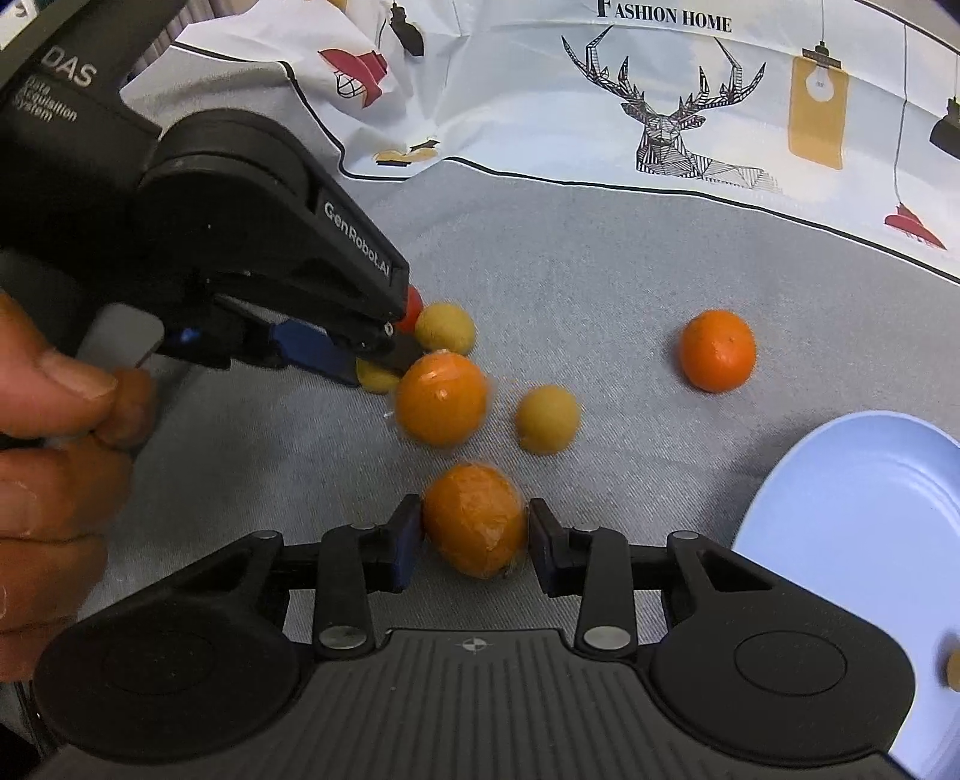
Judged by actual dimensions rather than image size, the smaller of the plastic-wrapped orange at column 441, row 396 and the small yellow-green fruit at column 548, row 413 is the small yellow-green fruit.
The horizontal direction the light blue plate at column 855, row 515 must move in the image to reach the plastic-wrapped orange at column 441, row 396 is left.
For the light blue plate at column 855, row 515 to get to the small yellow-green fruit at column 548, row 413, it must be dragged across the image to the left.
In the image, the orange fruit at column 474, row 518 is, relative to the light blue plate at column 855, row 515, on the left.
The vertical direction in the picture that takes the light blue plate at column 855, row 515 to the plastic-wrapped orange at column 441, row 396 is up.
